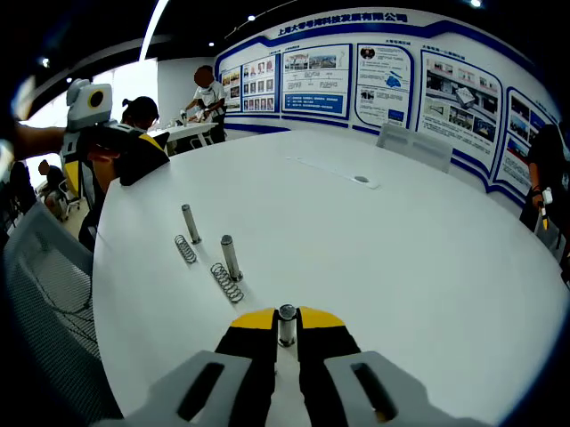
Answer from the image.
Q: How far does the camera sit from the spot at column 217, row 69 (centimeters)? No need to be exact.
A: 327 centimeters.
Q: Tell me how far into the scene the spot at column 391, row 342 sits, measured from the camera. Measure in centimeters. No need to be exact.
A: 13 centimeters.
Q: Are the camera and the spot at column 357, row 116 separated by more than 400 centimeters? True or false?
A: False.
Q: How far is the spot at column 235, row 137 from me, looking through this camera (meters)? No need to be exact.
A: 3.84 meters.
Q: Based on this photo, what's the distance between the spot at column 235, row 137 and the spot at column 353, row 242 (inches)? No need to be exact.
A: 167 inches.
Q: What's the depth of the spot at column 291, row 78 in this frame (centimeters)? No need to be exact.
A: 224 centimeters.
